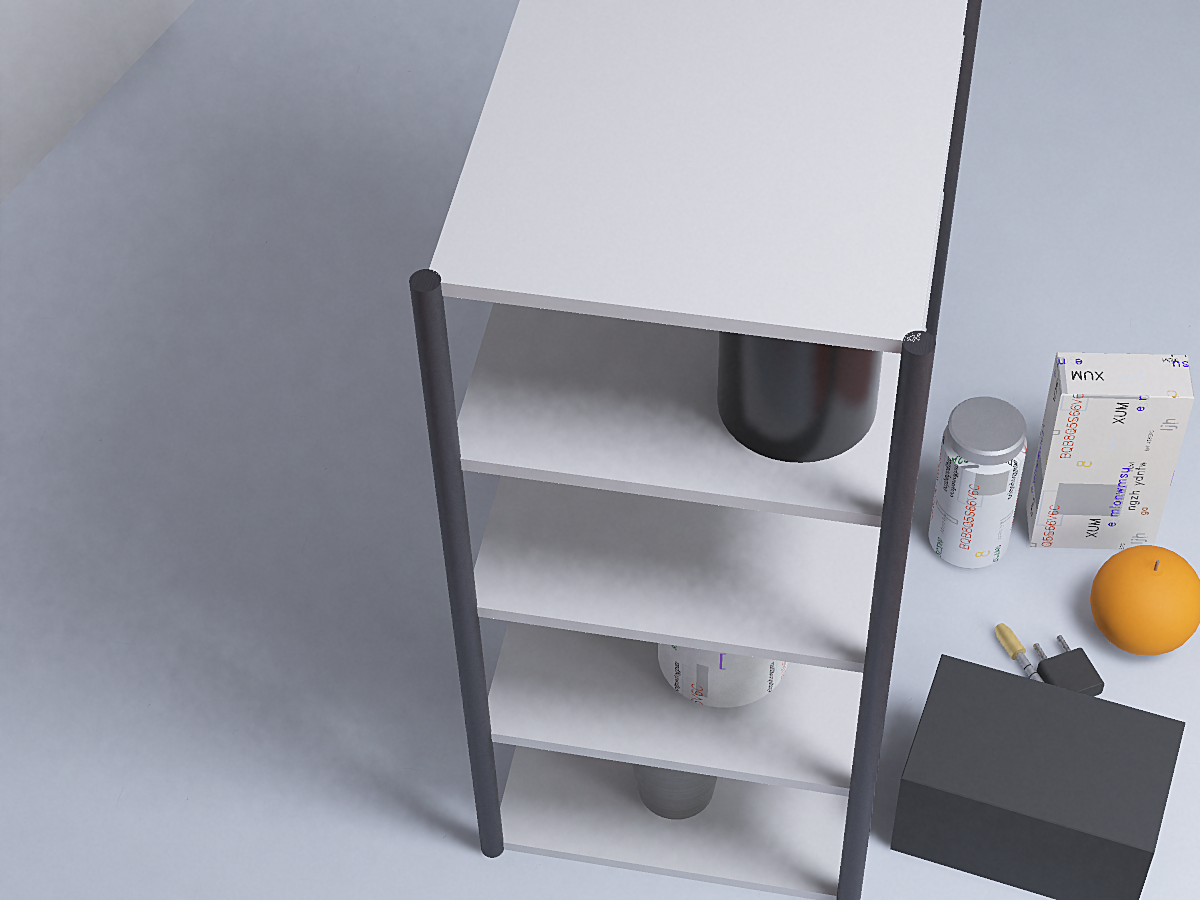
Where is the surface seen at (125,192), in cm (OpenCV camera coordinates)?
(-41.6, -22.6, 197.3)

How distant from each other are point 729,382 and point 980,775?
0.406m

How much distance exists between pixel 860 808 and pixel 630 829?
20.4 centimetres

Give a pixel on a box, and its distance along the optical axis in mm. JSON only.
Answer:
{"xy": [1108, 449], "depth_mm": 1608}

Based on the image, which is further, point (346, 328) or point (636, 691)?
point (346, 328)

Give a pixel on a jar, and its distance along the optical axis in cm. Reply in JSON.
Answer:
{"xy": [978, 482], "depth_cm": 160.5}

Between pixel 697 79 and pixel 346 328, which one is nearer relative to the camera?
pixel 697 79

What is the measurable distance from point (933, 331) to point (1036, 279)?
10.39 inches

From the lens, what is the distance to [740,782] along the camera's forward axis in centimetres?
156.4

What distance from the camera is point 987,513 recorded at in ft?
5.352

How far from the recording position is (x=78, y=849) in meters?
1.553

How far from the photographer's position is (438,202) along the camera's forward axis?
1.955 meters

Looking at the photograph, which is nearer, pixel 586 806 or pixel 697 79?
pixel 697 79

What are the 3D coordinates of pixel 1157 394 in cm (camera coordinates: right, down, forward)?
(38.8, -3.9, 156.3)

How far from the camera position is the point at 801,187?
1.153m

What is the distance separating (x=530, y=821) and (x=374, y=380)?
1.438 ft

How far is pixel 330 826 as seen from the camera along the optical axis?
156.0 centimetres

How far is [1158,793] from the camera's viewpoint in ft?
4.770

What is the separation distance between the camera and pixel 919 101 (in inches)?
46.95
